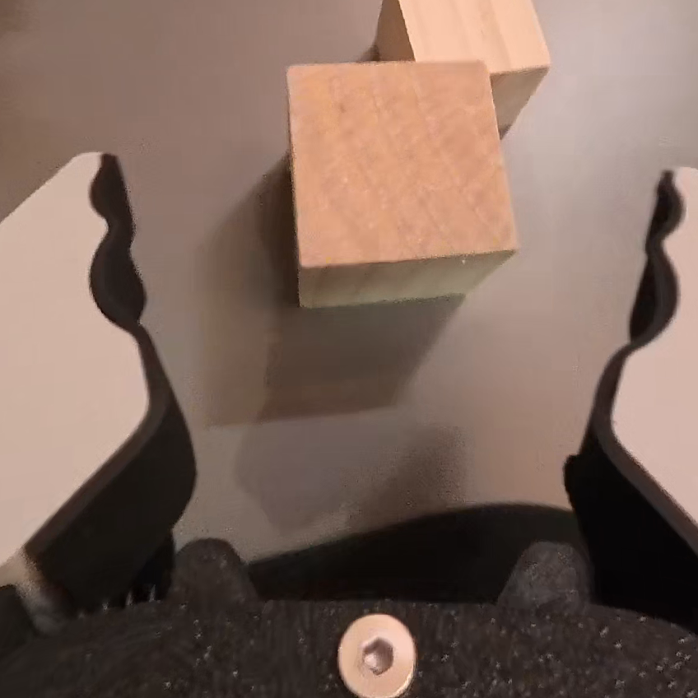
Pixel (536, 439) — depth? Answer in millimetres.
around 196mm
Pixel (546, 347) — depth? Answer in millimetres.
around 199mm
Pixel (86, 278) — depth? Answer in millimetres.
around 93mm
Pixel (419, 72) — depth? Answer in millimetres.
around 151mm
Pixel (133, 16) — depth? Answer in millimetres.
around 201mm
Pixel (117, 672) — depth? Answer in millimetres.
around 56mm
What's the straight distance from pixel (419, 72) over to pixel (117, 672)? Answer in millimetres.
around 136mm
